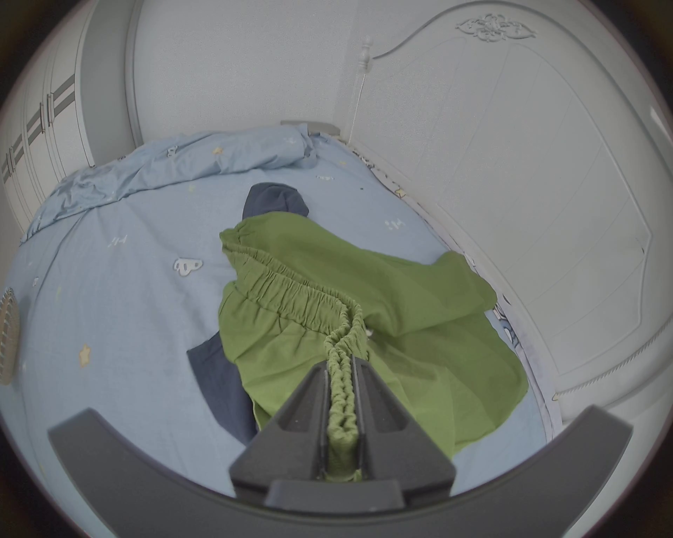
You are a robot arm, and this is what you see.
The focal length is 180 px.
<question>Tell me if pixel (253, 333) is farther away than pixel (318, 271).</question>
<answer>No</answer>
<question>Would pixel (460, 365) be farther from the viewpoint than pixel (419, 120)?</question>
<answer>No</answer>
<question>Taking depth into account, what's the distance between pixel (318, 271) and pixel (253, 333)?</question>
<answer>10.8 centimetres</answer>
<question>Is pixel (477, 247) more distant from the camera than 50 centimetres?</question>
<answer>No</answer>
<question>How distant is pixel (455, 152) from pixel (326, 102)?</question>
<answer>126.5 centimetres</answer>
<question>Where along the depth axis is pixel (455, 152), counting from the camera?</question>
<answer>34.2 centimetres</answer>
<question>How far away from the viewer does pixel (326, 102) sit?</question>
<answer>106.7 centimetres</answer>
